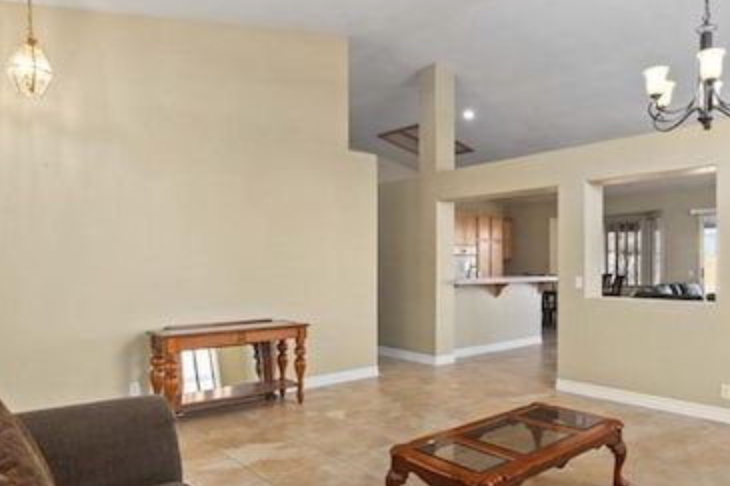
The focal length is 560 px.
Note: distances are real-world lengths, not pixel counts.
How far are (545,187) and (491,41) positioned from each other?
1.66m

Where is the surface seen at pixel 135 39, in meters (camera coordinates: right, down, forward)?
(-1.83, -1.64, 4.93)

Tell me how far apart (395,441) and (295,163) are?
2.92 m

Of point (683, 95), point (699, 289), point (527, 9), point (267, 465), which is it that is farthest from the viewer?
point (699, 289)

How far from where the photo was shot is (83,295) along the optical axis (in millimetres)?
4661

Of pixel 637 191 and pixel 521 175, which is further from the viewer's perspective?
pixel 637 191

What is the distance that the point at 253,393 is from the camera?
16.0 feet

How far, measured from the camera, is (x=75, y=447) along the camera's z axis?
2.00m

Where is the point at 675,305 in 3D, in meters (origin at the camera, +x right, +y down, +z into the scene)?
(2.54, 0.51, 4.29)

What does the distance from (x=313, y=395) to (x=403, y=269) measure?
2.33 meters

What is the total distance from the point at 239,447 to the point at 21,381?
71.0 inches

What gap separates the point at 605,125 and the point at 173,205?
5.50m

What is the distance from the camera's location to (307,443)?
3.88m

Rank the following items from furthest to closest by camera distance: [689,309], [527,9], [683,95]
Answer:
[683,95], [527,9], [689,309]

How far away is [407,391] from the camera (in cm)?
528

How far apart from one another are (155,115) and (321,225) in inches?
68.5

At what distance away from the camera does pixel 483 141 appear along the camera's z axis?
8744 millimetres

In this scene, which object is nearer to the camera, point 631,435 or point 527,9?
point 631,435

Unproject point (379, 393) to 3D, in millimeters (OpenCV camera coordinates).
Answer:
(151, 1429, 5237)

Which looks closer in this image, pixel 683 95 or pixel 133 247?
pixel 133 247

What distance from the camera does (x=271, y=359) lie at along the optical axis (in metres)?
5.23

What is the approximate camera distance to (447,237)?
21.7ft

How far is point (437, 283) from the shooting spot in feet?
21.5
